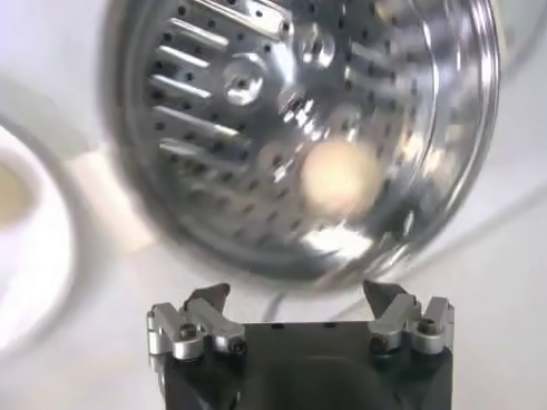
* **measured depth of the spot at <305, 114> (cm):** 33.7
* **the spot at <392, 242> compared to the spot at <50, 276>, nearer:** spot at <392, 242>
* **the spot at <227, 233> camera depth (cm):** 33.7
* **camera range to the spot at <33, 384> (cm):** 47.3
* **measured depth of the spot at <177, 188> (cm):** 32.2
